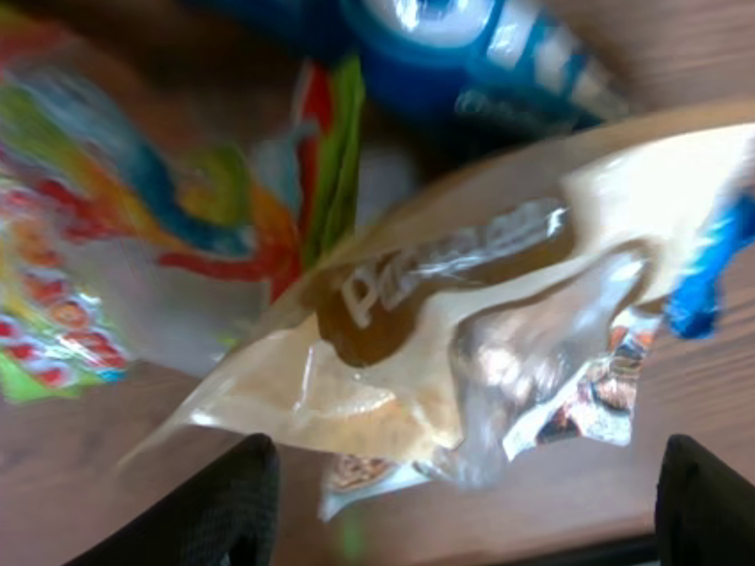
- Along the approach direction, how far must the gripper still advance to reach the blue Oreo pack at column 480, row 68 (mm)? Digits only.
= 67
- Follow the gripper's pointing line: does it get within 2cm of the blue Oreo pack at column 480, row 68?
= no
